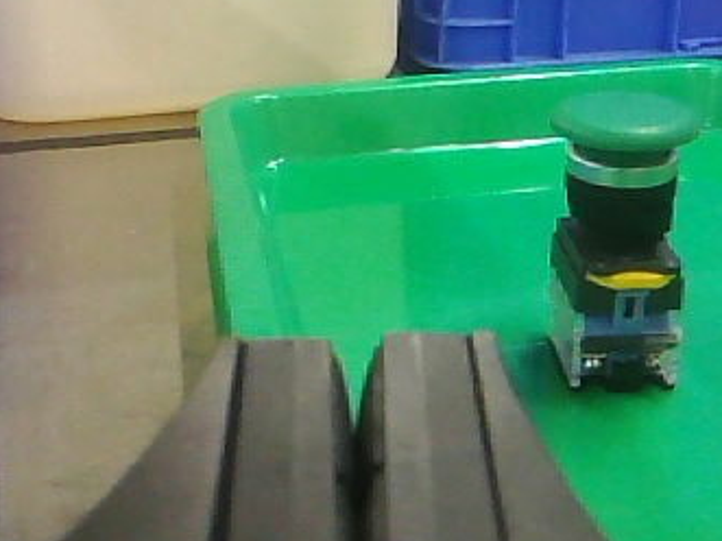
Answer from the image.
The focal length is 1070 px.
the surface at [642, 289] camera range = 11 in
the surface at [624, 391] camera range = 12 in
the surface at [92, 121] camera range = 21 in
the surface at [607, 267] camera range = 11 in
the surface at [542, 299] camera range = 14 in
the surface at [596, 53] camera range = 23 in
